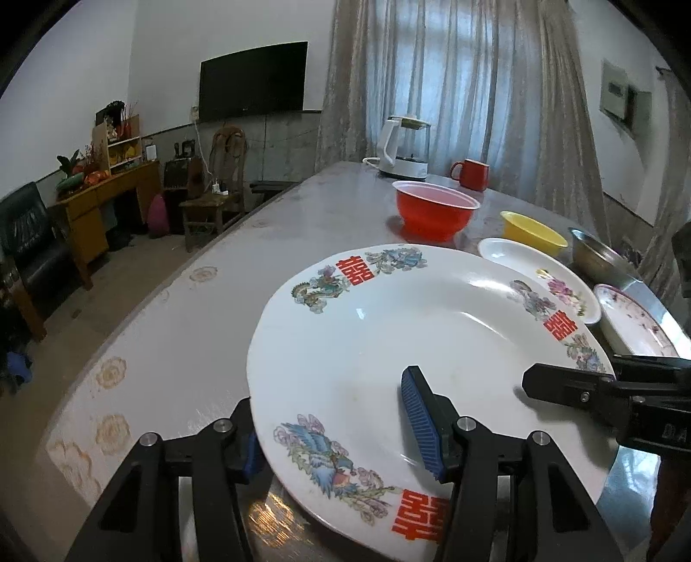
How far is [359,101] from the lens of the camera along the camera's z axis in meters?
1.462

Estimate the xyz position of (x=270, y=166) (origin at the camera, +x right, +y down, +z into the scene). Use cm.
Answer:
(-59.2, -110.3, 190.5)

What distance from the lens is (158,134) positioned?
1.762 metres

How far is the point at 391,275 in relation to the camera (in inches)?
6.42

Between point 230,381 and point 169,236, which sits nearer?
point 230,381

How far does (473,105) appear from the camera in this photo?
50.35 inches

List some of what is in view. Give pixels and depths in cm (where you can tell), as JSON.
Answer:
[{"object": "table", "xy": [181, 345], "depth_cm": 14.4}, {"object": "red mug", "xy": [471, 173], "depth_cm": 63.7}, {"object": "wooden desk", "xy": [88, 229]}, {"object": "yellow bowl", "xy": [533, 230]}, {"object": "steel bowl", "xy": [597, 254]}, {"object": "red bowl", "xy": [434, 211], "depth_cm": 26.8}]

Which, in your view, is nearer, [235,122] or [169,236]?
[235,122]

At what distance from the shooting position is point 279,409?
0.078 metres

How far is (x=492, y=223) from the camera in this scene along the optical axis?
41.8cm

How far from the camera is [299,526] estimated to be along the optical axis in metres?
0.074

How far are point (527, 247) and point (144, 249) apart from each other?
102.58 inches

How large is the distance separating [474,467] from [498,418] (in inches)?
2.65

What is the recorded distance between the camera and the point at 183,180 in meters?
1.880

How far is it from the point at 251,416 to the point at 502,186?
2063 mm

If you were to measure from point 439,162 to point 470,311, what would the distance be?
1833mm

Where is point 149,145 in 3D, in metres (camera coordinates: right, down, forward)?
(-2.000, -1.613, 1.827)

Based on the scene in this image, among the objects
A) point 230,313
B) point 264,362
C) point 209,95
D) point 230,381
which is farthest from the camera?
point 209,95
